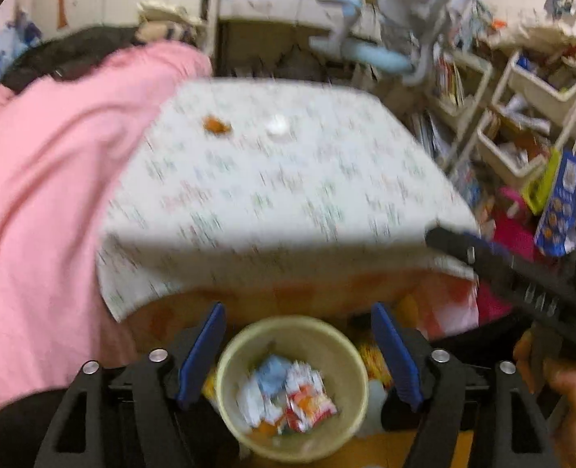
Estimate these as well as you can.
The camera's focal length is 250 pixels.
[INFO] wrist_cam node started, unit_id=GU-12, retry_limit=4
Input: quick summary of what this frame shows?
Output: An open gripper is over a cream bin with some rubbish in it, in front of a pale table with two small items on top, with pink fabric on the left and cluttered shelves on the right.
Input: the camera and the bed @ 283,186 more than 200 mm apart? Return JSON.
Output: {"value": true}
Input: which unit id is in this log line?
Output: GU-12
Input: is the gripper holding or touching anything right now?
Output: No, the jaws are open and there's nothing between them.
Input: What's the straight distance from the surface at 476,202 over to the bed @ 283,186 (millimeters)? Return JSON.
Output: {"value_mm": 904}
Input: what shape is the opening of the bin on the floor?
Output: Round
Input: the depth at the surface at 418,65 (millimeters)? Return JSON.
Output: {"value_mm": 677}
